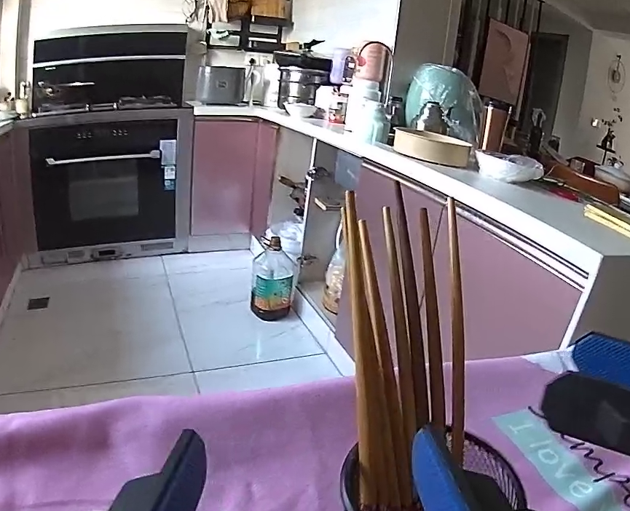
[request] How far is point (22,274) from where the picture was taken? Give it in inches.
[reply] 76.6in
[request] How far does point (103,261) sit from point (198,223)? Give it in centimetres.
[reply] 54.5cm
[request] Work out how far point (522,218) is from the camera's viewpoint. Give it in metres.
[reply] 0.762m
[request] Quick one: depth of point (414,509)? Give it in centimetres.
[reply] 18.8cm
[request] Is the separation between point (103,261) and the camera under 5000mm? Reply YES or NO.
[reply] YES
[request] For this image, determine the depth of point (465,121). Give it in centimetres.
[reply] 152.6cm
